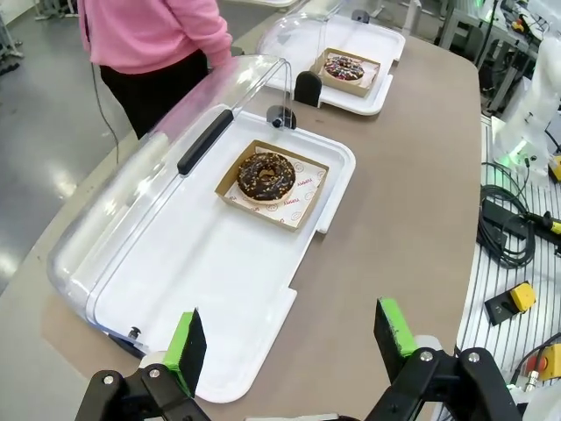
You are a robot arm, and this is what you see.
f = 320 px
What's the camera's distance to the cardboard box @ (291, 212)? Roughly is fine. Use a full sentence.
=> Along the camera's viewing axis, the cardboard box @ (291, 212) is 49 cm out.
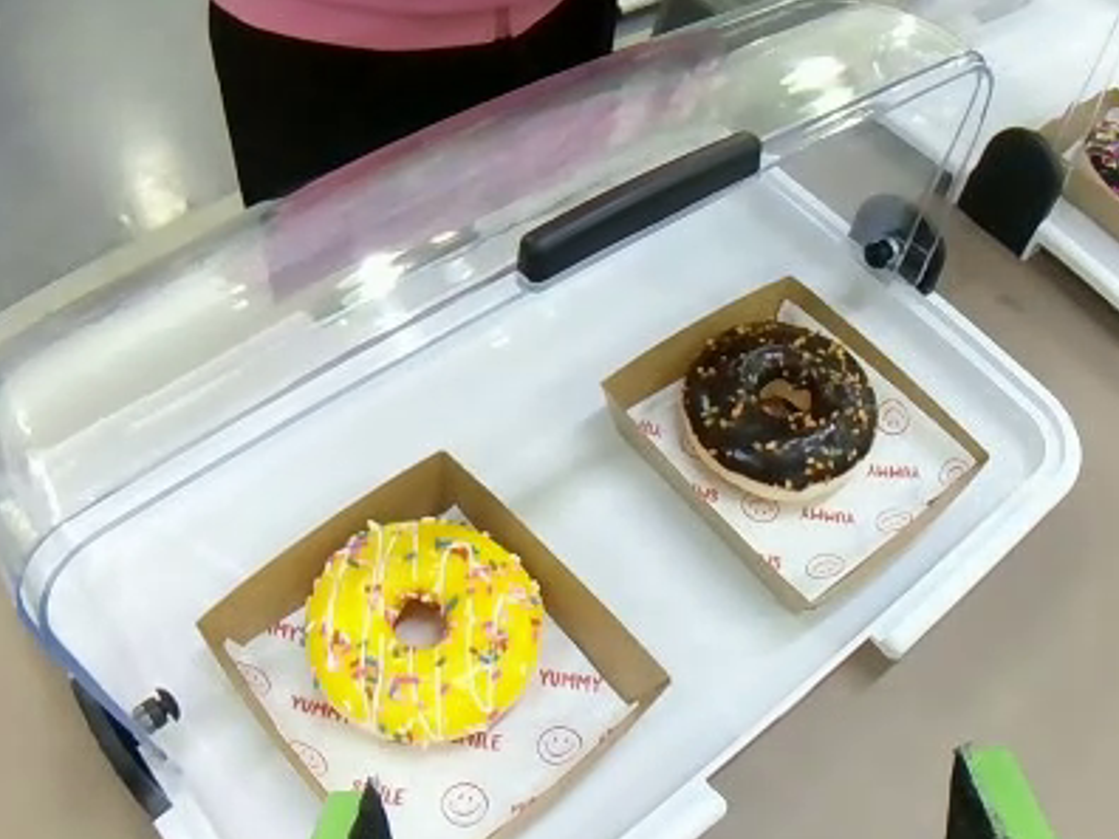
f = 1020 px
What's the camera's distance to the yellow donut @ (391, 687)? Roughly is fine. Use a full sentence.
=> Along the camera's viewing axis, the yellow donut @ (391, 687) is 38 cm out.
